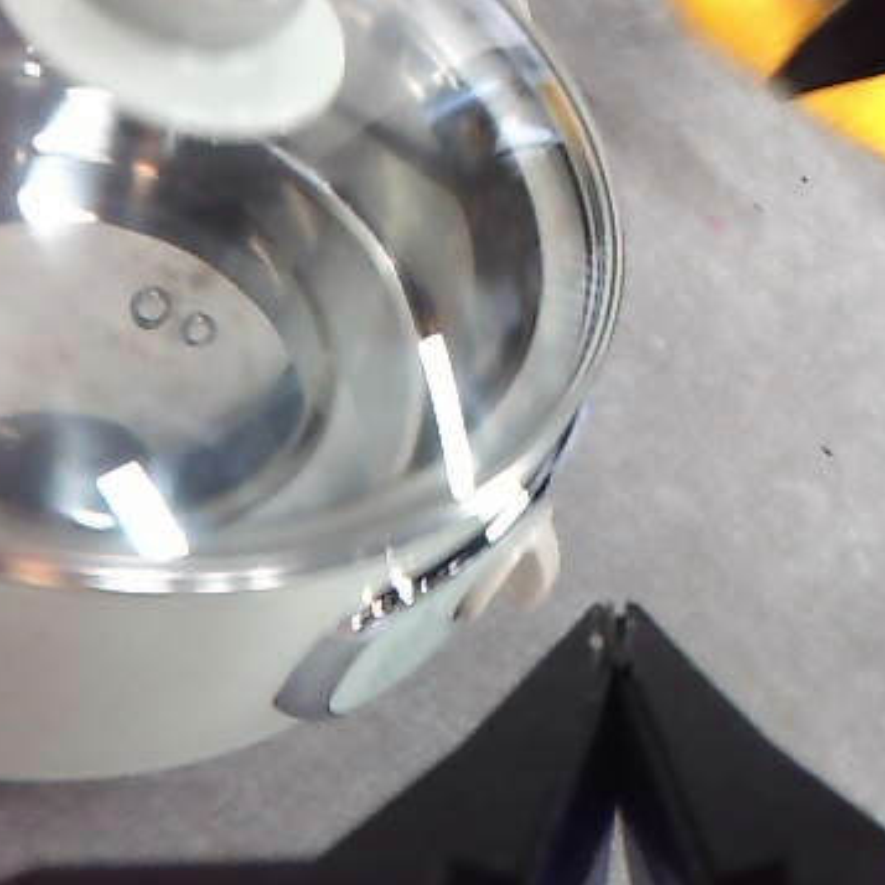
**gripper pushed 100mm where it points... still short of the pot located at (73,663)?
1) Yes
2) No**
2)

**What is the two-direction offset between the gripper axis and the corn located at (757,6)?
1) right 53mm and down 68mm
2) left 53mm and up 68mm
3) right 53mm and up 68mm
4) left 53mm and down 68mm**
3)

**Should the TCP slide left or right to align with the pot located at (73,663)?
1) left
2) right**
1)

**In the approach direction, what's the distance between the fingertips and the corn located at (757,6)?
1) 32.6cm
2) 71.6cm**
1)

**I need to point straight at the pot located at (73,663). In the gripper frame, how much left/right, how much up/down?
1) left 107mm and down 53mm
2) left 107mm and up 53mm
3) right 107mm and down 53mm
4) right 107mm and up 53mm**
1)

